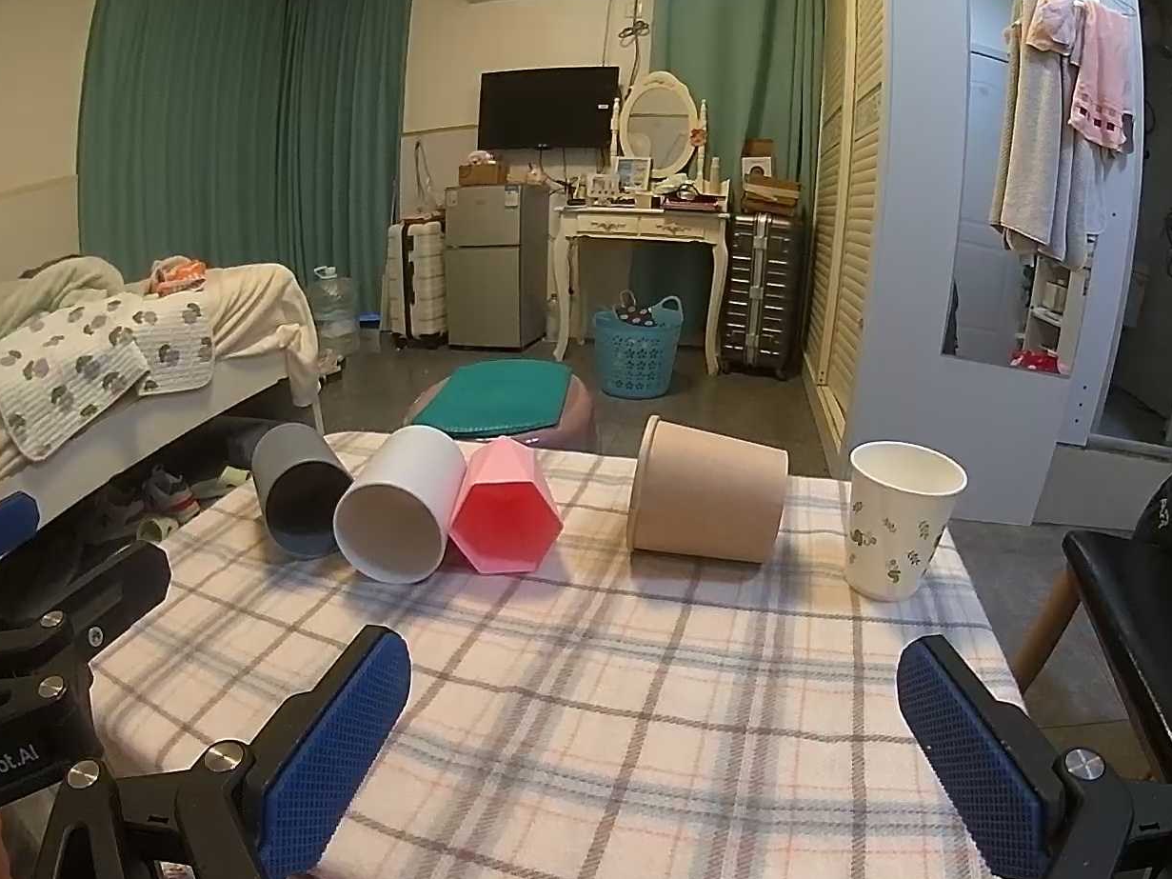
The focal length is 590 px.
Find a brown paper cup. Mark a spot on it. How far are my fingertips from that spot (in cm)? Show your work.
Where the fingertips would meet: pixel (661, 625), depth ≈ 12.9 cm
Brown paper cup: pixel (706, 491), depth ≈ 33.6 cm
Forward = object depth - fingertip depth = 33.6 - 12.9 = 20.7 cm
Right of the fingertips ≈ 2.8 cm
Down from the fingertips ≈ -2.1 cm
Total distance = √(forward² + right² + down²) = √(20.7² + 2.8² + (-2.1)²) = 21.0 cm
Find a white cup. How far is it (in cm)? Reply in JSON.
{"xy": [886, 552], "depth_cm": 32.1}
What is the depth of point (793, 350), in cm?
255.3
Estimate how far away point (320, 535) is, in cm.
36.8
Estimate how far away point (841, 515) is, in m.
0.432
